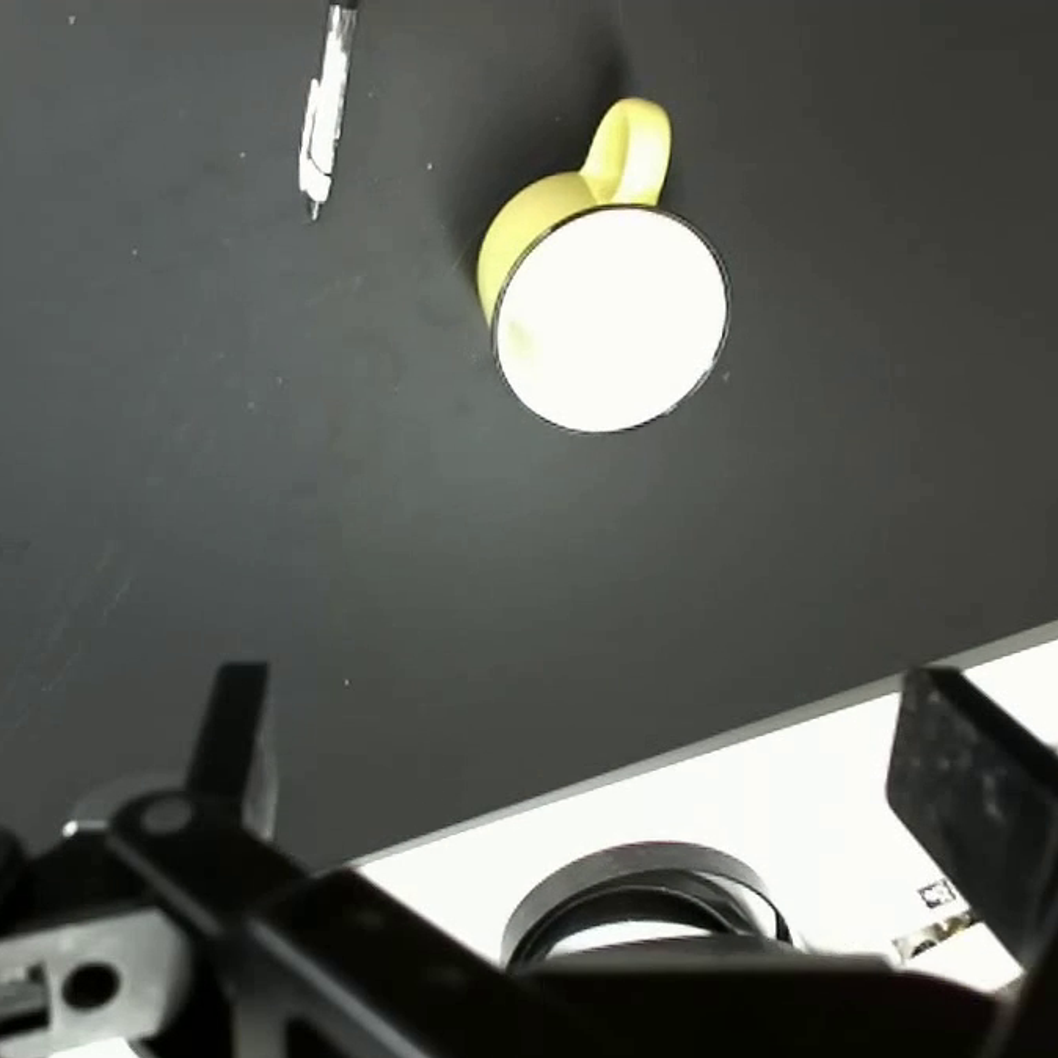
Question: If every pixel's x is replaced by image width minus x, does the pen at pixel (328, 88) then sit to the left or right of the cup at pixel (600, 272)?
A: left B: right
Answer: B

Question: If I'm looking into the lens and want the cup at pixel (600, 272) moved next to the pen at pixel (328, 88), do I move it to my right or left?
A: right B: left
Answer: A

